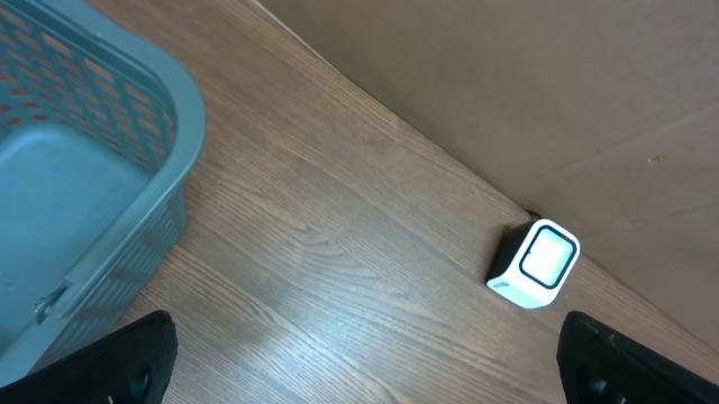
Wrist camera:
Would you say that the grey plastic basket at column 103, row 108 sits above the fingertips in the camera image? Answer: Yes
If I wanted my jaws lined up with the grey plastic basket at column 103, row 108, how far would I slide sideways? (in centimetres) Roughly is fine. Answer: Left 25 centimetres
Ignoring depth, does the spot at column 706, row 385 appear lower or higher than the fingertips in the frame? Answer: Lower
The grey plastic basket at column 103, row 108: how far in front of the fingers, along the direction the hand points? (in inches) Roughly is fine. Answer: Approximately 11 inches
